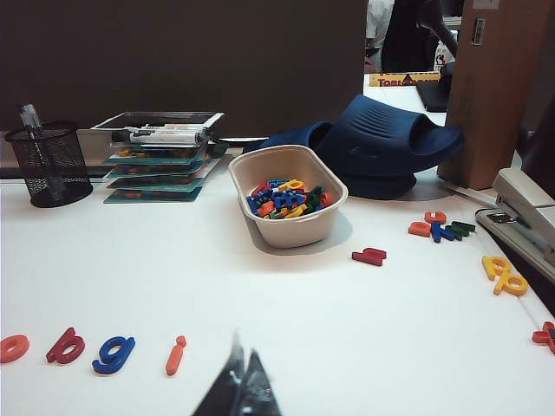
If the camera wanted to lean toward the orange bar, which way would it lean, left or right?
=> left
To bring the orange bar horizontally closer to the red looped letter seen at (x=64, y=345), is moving it rightward in the image the wrong way?
=> yes
Of the left or right border of the picture, which does the dark blue looped letter seen at (x=112, y=354) sit nearer to?
=> left
Suppose a check flags an error unless the dark blue looped letter seen at (x=112, y=354) sits right of the gripper from the camera's view. Would the check pass?
=> no
From the middle of the image, which direction, left or right, should a sideways sweep go so that it reaches the border having never met the red looped letter seen at (x=64, y=345)?
=> right
